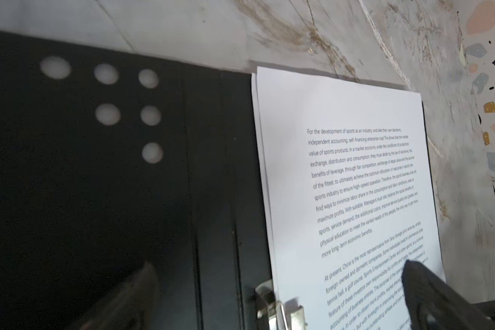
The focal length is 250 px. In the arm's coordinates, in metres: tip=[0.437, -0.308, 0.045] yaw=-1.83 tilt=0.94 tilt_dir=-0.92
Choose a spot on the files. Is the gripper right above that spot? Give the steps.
Files: pixel (332, 117)
Going straight down, the gripper lands at: (233, 266)
Error right in the picture ≈ 0.078 m
Error up in the picture ≈ 0.082 m
Picture right, in the arm's axes = (cos(yaw), sin(yaw)) = (cos(-1.83), sin(-1.83)) = (-0.256, -0.967)
Picture up, in the arm's axes = (-sin(yaw), cos(yaw)) = (0.967, -0.256)
Move = error right × picture right + error up × picture up = 0.078 × (-0.256, -0.967) + 0.082 × (0.967, -0.256) = (0.059, -0.096) m
Target = tip + move = (0.437, -0.308) + (0.059, -0.096) = (0.496, -0.404) m
Distance to move = √(0.059² + (-0.096)²) = 0.113 m
Lined up (within 0.02 m)? 0.113 ≥ 0.02, so no
